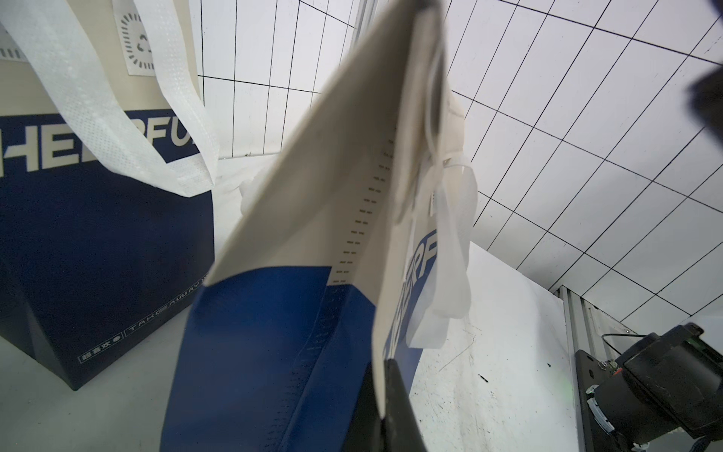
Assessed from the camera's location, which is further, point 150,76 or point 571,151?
point 571,151

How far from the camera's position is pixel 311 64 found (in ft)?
2.025

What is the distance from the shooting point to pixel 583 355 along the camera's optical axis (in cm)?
40.8

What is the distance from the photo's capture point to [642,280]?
507 millimetres

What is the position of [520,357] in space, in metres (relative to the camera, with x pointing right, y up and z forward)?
(0.213, -0.178, 0.371)

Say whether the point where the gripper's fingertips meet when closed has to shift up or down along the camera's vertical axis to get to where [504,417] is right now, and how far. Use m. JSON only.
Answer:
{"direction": "down", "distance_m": 0.154}

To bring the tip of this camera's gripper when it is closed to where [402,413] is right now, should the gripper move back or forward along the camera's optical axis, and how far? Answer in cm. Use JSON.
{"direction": "back", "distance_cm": 2.6}

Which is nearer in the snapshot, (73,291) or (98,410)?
(73,291)

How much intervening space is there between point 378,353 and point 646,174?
0.639 meters

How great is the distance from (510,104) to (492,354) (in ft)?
1.539

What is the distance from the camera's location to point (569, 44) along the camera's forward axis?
467 millimetres

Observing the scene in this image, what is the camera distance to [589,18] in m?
0.445

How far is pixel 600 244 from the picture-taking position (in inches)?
20.74

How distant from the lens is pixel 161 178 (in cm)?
15.1

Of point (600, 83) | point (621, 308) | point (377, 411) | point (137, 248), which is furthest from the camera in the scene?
point (621, 308)

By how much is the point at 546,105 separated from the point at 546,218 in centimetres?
22.2

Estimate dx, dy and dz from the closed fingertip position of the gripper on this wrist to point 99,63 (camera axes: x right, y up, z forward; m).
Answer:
(-0.129, 0.122, 0.023)

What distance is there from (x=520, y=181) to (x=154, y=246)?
636 mm

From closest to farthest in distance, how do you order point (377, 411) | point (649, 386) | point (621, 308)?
point (377, 411)
point (649, 386)
point (621, 308)

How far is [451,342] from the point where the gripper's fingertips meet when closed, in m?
0.290

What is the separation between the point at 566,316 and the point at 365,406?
0.579 metres

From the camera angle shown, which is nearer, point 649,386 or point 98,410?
point 98,410

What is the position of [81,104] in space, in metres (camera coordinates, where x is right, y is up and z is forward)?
(-0.137, 0.054, 0.119)

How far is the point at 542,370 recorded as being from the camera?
0.367 meters

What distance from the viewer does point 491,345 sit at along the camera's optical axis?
36.9 centimetres

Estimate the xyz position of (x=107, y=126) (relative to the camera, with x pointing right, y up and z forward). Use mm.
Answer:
(-134, 47, 128)

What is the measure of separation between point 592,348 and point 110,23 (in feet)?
2.195
